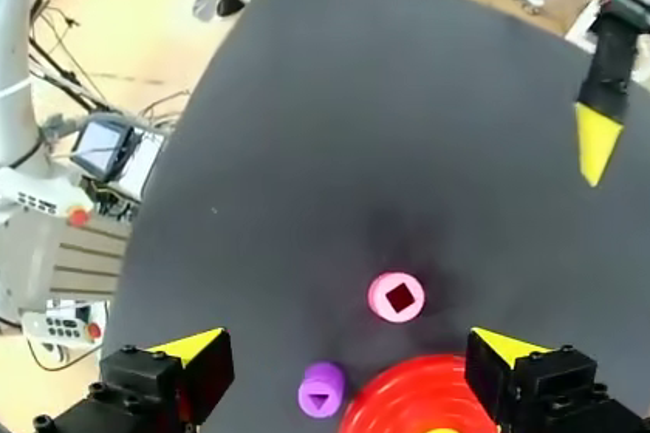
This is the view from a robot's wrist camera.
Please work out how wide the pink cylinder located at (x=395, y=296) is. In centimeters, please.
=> About 4.0 centimetres, judging by the image.
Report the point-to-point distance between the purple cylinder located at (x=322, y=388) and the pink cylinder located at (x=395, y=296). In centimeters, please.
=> That's roughly 8.5 centimetres.
